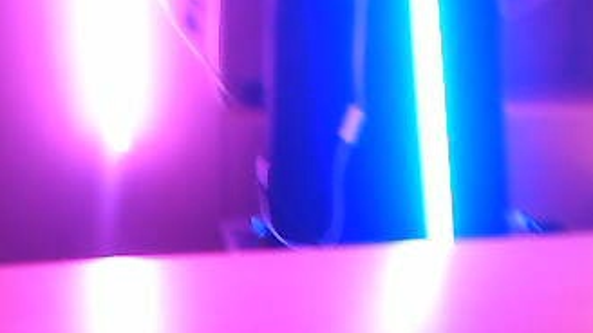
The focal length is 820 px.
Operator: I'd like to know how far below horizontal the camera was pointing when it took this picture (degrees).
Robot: 16
